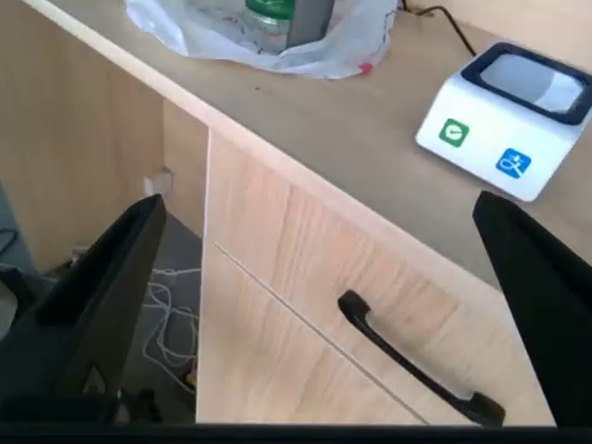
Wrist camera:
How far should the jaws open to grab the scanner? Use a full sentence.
The span of the scanner from edge to edge is 9.3 cm.
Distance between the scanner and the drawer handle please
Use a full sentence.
As the crow flies, the scanner to the drawer handle is 18.8 cm.
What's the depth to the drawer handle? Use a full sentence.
The drawer handle appears at a camera distance of 30.1 cm.
